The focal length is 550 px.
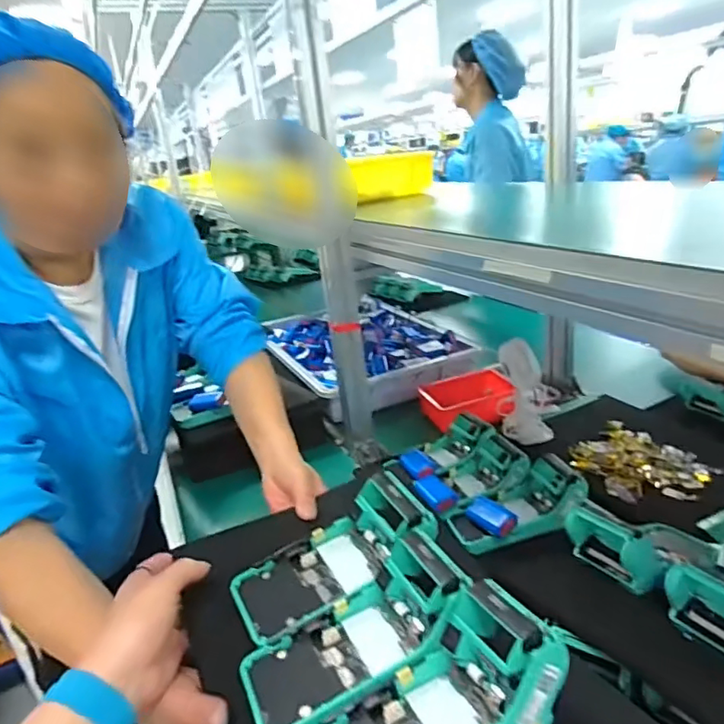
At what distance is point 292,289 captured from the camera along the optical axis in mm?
2523

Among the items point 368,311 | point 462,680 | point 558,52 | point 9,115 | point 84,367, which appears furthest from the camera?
point 368,311

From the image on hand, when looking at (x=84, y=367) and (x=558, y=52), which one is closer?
(x=84, y=367)

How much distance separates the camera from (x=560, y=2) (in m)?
0.87

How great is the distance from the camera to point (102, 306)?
706 mm

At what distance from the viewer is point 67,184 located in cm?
56.4

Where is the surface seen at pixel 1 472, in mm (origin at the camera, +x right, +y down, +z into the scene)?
(-355, 109, 550)

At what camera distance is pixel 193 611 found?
48.1 centimetres

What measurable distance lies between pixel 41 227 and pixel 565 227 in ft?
2.81

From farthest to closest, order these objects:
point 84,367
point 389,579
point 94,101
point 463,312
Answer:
point 463,312
point 84,367
point 94,101
point 389,579

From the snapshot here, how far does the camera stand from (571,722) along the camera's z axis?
1.119 ft

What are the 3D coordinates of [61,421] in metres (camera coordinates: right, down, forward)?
(-0.376, 0.075, 0.697)

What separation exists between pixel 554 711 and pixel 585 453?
0.58m

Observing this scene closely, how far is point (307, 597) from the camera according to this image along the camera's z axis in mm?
469

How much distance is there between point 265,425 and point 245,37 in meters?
2.34

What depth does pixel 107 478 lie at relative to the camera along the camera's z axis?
76.2 centimetres

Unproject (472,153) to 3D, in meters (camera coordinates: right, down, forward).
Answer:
(0.367, -0.690, 1.819)

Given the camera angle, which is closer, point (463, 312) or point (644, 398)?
point (644, 398)

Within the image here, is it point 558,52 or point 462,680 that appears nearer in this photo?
point 462,680

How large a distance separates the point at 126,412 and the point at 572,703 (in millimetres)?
614

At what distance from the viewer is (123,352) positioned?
0.73 m

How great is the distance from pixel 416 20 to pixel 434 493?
1.12 meters

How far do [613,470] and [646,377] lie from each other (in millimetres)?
508
